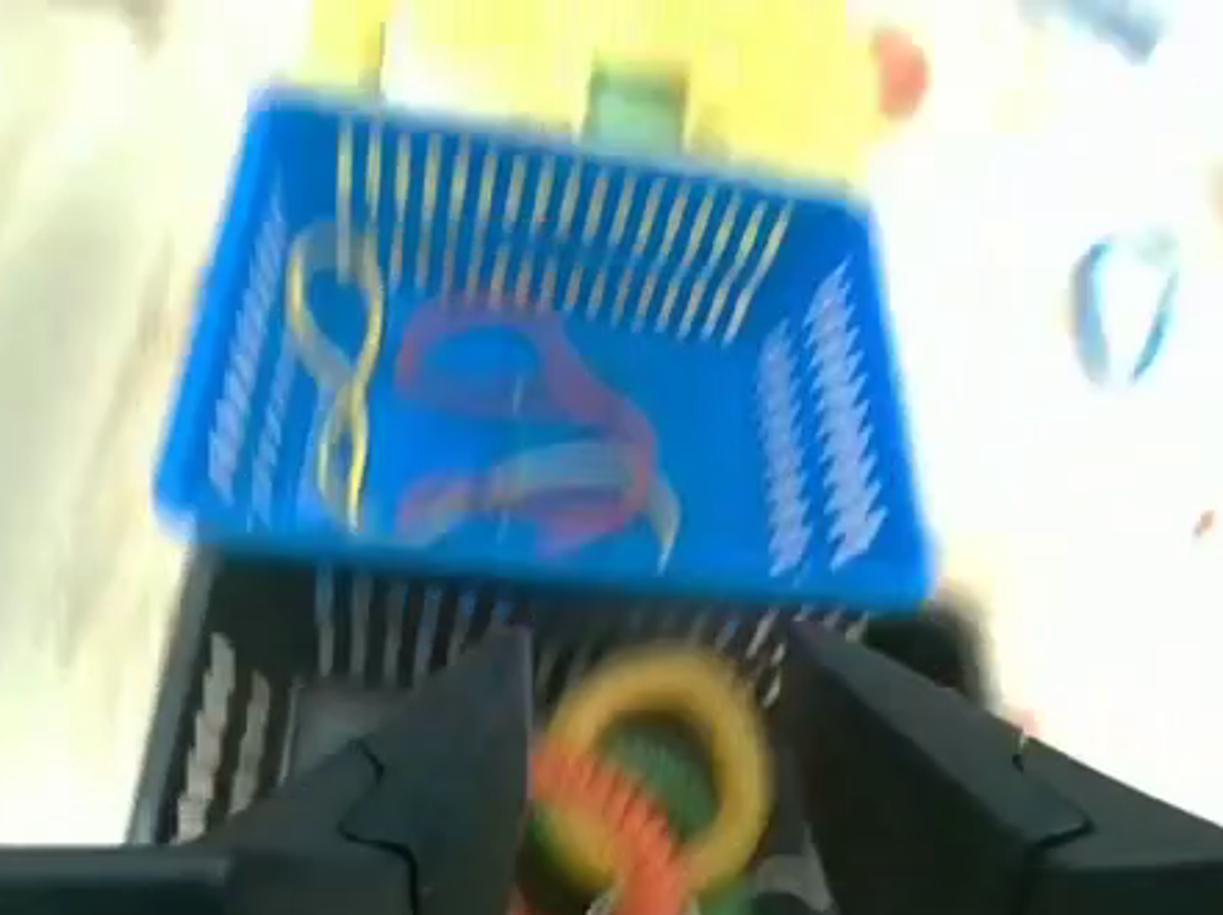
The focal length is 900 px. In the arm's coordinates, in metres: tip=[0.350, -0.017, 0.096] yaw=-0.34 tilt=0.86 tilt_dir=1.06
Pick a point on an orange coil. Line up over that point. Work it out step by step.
Orange coil: pixel (583, 786)
Where the gripper would land: (561, 791)
Error right in the picture ≈ 0.005 m
Error up in the picture ≈ 0.002 m
Picture right, in the arm's axes = (cos(yaw), sin(yaw)) = (cos(-0.34), sin(-0.34)) = (0.943, -0.333)
Picture up, in the arm's axes = (-sin(yaw), cos(yaw)) = (0.333, 0.943)
Move = error right * picture right + error up * picture up = 0.005 * (0.943, -0.333) + 0.002 * (0.333, 0.943) = (0.005, 0.000) m
New position = tip + move = (0.350, -0.017) + (0.005, 0.000) = (0.355, -0.017) m
Length of the move = sqrt(0.005^2 + 0.000^2) = 0.005 m
Lined up before the move (within 0.02 m)? 0.005 < 0.02, so yes
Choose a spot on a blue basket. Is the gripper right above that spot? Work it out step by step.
Blue basket: pixel (539, 378)
Where the gripper would land: (561, 791)
Error right in the picture ≈ -0.005 m
Error up in the picture ≈ 0.115 m
Picture right, in the arm's axes = (cos(yaw), sin(yaw)) = (cos(-0.34), sin(-0.34)) = (0.943, -0.333)
Picture up, in the arm's axes = (-sin(yaw), cos(yaw)) = (0.333, 0.943)
Move = error right * picture right + error up * picture up = -0.005 * (0.943, -0.333) + 0.115 * (0.333, 0.943) = (0.034, 0.110) m
New position = tip + move = (0.350, -0.017) + (0.034, 0.110) = (0.384, 0.093) m
Length of the move = sqrt(0.034^2 + 0.110^2) = 0.115 m
Lined up (within 0.02 m)? 0.115 >= 0.02, so no
